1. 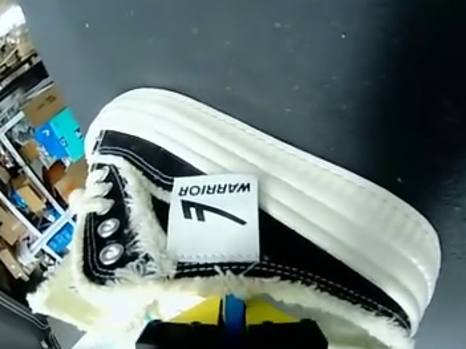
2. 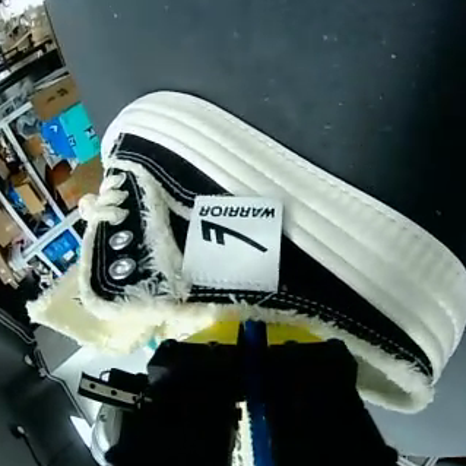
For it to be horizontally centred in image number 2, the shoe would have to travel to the left.
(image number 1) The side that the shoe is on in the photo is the right.
